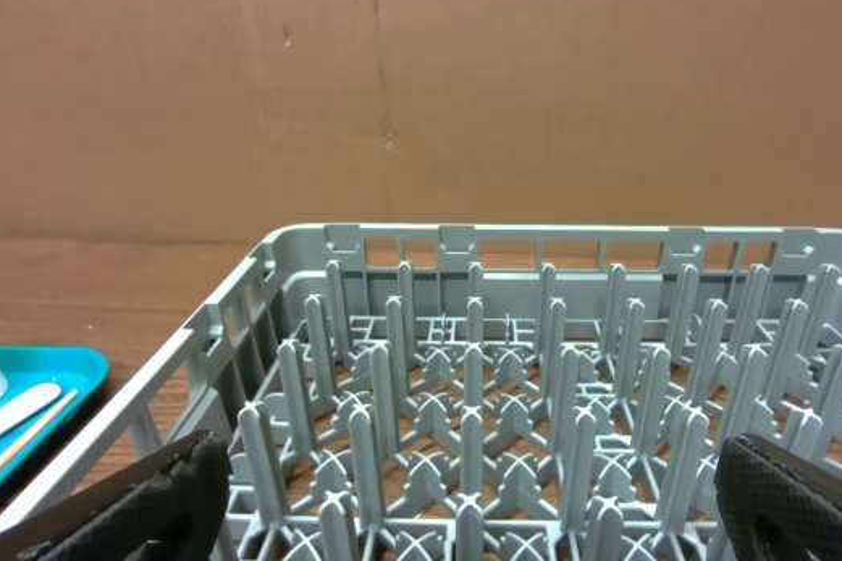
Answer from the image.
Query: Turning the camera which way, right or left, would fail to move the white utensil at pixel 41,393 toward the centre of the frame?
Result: Right
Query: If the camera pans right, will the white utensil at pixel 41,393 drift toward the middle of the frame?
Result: No
